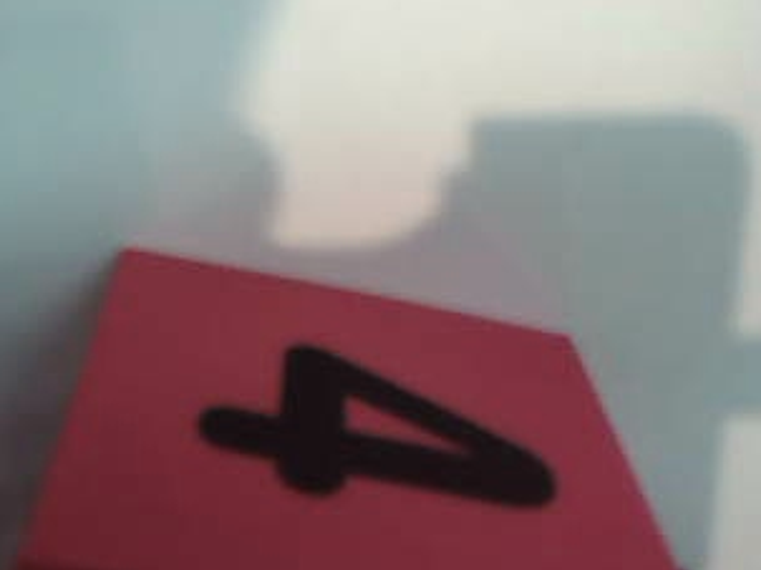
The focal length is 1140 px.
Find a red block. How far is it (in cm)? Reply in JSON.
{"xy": [343, 523], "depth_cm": 8.9}
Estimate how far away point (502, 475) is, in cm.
10.0
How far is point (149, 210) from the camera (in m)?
0.123
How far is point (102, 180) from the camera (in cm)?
12.1
